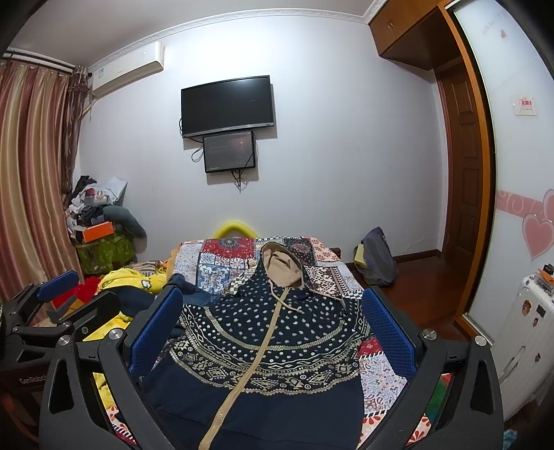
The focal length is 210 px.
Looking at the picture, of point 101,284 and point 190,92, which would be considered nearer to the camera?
point 101,284

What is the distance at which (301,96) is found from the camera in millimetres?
1443

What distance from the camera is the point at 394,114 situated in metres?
1.47

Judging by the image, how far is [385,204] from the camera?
5.558 feet

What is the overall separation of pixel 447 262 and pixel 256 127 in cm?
225.6

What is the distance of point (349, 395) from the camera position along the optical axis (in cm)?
25.5

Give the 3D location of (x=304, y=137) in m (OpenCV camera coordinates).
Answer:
(0.264, -0.713, 1.540)

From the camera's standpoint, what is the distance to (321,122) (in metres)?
1.50

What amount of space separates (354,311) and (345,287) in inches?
8.16

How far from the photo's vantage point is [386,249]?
157.6cm

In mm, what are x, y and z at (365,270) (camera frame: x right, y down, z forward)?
(772, 334, 1593)

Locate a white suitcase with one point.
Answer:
(526,332)

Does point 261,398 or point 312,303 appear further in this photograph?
point 312,303

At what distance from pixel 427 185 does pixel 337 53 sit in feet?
4.91

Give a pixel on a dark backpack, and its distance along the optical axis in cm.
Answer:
(377, 258), 154.2 cm

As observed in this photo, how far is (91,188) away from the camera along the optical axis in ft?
4.42

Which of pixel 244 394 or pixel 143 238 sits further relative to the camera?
pixel 143 238

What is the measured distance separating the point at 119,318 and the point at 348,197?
1.71 m

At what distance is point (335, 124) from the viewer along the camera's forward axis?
1509 millimetres
